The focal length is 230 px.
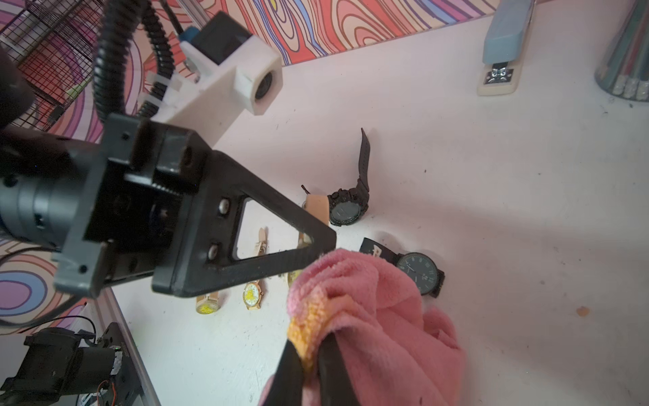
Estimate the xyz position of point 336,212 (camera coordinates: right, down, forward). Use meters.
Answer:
(0.029, 0.011, 0.286)

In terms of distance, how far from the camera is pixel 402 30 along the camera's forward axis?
461 mm

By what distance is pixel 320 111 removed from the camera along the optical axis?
466mm

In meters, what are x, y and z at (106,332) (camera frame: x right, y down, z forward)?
(-0.425, 0.248, 0.466)

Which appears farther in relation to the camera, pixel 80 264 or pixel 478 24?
pixel 478 24

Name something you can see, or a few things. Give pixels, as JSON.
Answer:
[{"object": "fluffy pink terry cloth", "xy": [379, 316]}]

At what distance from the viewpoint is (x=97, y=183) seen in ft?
0.294

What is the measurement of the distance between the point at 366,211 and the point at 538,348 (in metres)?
0.191

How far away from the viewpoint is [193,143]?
0.105 metres

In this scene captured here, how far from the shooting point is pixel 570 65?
0.260 meters

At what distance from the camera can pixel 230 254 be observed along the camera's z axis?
121 mm

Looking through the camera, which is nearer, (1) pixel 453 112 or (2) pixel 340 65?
(1) pixel 453 112

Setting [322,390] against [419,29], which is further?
[419,29]

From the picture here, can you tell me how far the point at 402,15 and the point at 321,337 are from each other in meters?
0.550

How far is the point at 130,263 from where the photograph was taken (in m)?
0.103

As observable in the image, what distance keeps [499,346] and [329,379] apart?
201 millimetres

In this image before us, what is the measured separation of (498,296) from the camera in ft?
0.659

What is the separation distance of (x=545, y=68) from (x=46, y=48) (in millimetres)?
863
